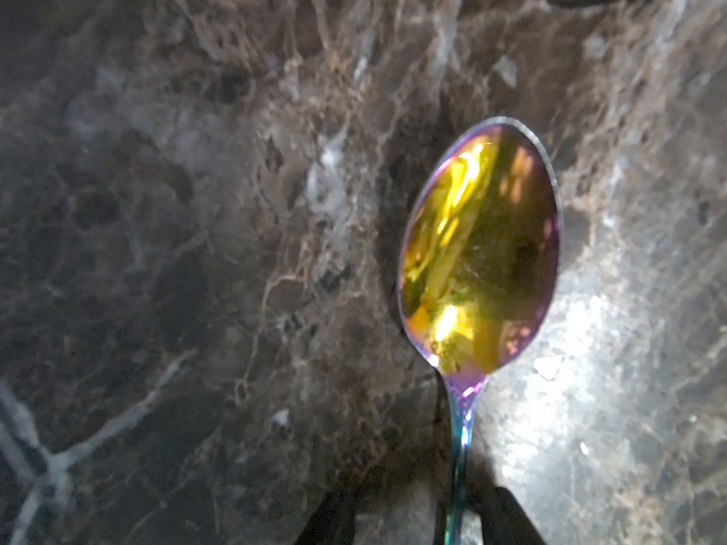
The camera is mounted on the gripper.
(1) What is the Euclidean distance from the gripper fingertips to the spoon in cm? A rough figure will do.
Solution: about 7cm
